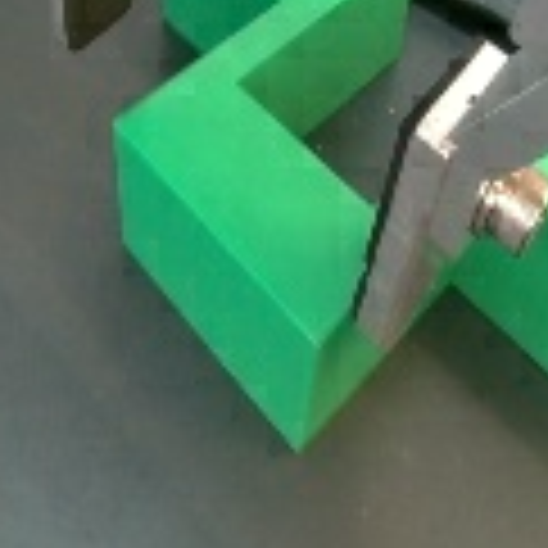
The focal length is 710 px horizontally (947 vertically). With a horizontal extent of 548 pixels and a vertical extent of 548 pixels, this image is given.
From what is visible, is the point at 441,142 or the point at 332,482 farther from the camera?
the point at 332,482

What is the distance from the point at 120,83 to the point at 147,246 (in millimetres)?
61

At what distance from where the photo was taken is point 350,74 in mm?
207

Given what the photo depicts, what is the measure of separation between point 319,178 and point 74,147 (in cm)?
7.9

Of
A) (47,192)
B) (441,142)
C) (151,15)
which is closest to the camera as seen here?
(441,142)

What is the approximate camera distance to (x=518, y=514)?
152 mm

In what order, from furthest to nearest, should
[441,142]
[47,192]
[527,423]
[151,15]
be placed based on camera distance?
[151,15] → [47,192] → [527,423] → [441,142]

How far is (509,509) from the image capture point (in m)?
0.153

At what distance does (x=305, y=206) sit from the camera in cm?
14.7

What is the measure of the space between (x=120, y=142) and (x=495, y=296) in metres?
0.091

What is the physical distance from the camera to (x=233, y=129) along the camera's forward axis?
0.156 m

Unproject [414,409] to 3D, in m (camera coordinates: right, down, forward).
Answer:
(0.031, 0.023, 0.162)

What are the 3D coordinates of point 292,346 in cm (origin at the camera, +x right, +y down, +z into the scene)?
(0.3, 1.0, 13.7)

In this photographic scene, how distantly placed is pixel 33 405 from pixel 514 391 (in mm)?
108

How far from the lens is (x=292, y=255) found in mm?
140

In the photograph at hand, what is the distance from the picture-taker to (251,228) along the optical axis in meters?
0.142

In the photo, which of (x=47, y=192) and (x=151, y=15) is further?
(x=151, y=15)

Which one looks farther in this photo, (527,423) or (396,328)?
(527,423)

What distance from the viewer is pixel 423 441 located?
15.9cm

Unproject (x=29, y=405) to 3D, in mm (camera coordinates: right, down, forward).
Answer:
(-54, 22, 152)

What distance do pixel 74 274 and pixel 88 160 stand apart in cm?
3.1

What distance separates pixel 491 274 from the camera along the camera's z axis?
0.563 ft
